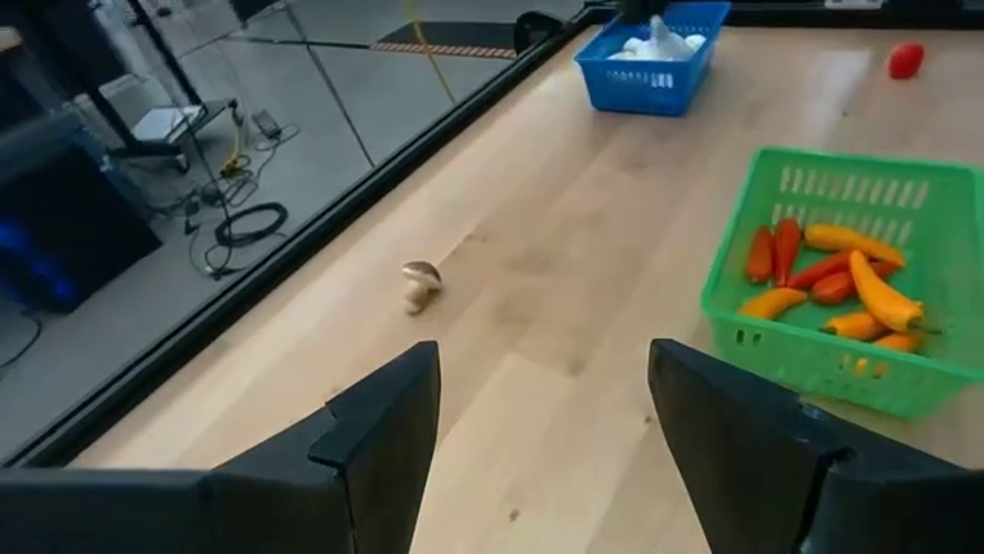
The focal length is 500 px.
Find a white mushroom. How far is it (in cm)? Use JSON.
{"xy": [425, 285], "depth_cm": 35.4}
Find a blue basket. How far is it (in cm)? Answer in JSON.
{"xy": [637, 86], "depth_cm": 46.8}
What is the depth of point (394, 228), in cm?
42.9
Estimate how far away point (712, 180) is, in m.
0.395
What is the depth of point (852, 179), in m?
0.299
